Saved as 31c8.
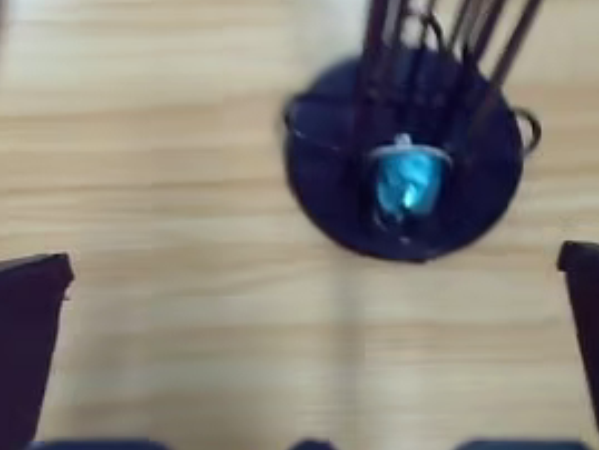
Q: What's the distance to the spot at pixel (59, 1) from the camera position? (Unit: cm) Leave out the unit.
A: 35.1
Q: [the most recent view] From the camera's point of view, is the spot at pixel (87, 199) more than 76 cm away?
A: no
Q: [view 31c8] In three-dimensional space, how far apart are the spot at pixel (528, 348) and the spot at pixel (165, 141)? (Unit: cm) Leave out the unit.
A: 19.2
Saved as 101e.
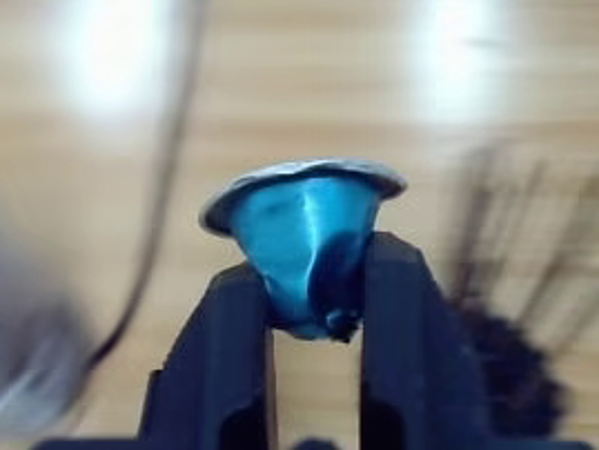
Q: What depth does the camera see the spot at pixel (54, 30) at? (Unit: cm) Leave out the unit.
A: 55.2
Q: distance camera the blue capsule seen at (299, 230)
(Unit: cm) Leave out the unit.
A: 10.9
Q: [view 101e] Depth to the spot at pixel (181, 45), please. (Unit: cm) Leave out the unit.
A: 53.4
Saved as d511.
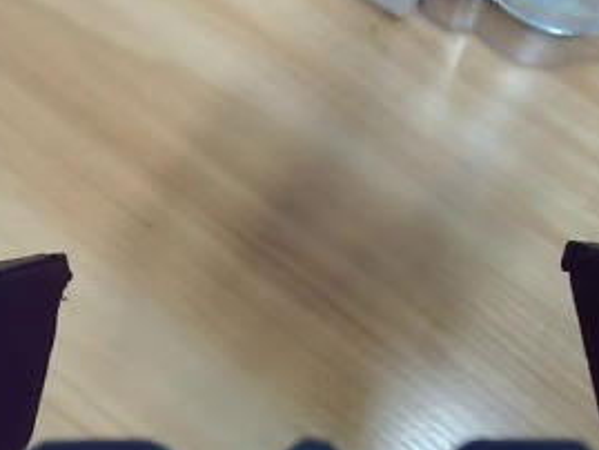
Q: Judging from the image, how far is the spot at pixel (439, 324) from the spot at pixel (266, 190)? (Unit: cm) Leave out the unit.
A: 7.6
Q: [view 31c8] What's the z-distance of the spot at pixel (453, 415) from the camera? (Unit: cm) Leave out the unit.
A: 27.1
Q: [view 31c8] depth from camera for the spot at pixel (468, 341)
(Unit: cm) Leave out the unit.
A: 28.3
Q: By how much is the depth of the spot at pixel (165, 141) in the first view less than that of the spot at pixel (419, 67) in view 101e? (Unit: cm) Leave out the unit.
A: 18.3
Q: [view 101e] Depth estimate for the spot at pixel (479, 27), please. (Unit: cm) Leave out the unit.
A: 52.0
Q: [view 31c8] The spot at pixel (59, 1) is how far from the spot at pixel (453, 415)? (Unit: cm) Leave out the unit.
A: 28.0
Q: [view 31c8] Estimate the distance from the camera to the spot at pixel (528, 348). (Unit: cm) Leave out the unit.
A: 28.2
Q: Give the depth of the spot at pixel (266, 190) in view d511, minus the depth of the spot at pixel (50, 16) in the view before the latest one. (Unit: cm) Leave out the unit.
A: -32.7
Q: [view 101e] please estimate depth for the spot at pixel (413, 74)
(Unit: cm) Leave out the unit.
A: 50.2
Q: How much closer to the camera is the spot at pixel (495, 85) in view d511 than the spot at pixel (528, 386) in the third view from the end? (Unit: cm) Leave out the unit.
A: 4.3
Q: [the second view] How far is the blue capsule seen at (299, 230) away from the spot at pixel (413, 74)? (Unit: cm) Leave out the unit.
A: 41.7
